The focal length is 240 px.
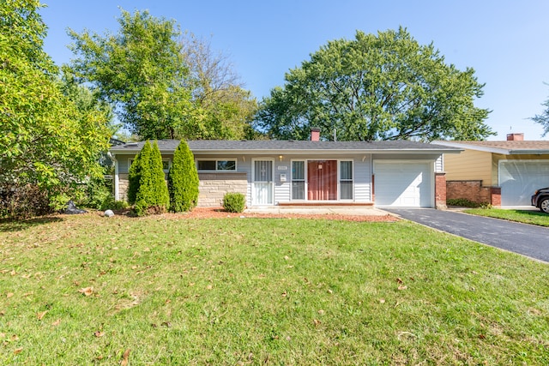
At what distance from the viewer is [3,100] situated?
16.0ft

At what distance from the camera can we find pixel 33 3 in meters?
6.66

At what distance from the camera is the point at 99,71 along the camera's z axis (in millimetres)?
16422

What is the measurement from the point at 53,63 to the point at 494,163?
18129 mm

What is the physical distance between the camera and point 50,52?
27.2ft

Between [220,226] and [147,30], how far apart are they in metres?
18.8

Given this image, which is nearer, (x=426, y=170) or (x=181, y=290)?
(x=181, y=290)

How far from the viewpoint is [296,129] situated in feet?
77.5

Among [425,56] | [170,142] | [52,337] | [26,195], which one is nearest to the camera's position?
[52,337]

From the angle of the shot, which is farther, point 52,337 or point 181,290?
point 181,290

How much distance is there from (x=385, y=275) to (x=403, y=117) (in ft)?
72.0

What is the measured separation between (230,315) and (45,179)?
21.3 ft

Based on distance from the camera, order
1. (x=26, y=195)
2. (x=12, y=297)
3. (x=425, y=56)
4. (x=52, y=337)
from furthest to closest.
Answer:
(x=425, y=56), (x=26, y=195), (x=12, y=297), (x=52, y=337)

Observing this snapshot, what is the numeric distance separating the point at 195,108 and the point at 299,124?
407 inches

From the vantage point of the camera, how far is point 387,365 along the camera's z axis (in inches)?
70.2

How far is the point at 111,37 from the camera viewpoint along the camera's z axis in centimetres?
1777

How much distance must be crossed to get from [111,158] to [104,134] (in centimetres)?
616

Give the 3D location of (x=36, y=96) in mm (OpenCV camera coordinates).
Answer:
(-5419, -1972, 5430)

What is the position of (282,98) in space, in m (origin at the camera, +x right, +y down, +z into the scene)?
(0.80, -8.32, 23.38)

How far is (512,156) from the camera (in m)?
11.2

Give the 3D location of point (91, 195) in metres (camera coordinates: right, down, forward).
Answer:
(-7.77, 0.55, 10.12)

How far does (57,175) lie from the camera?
6723 millimetres
